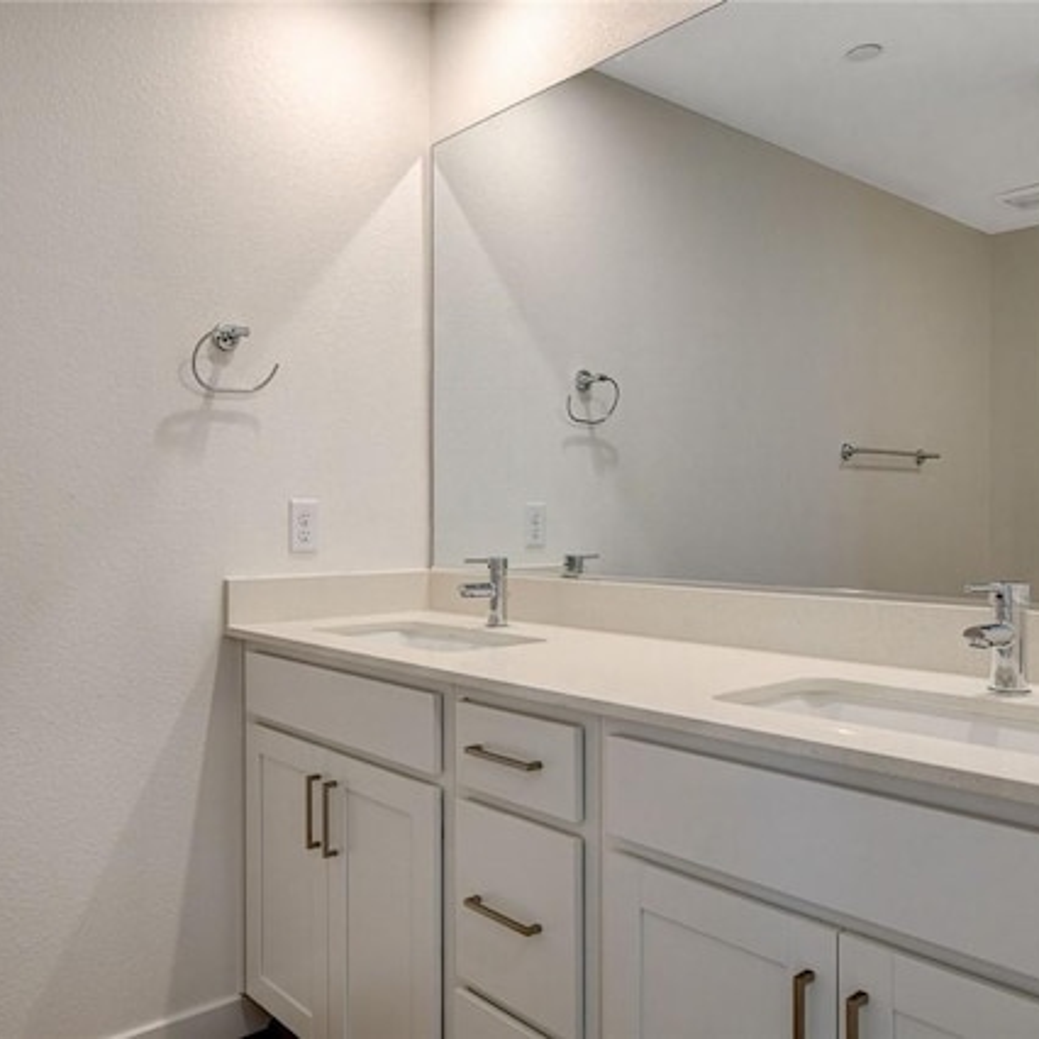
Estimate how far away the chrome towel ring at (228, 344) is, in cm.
193.8
